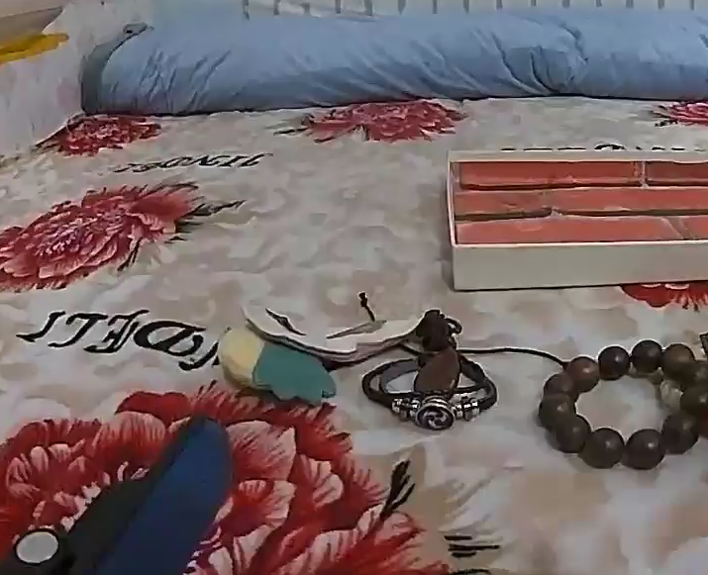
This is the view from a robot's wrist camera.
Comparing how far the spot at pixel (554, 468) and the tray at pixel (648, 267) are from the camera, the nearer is the spot at pixel (554, 468).
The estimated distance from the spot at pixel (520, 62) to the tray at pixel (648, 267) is 0.71 meters.
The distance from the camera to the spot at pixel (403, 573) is 0.22 meters.
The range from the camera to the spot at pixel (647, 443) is 0.25 meters.
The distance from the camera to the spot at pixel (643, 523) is 0.22 meters.
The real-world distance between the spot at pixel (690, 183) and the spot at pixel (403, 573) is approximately 0.54 meters.
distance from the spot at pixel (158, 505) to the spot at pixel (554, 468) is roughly 0.22 meters
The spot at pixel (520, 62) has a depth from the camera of 1.00 meters.
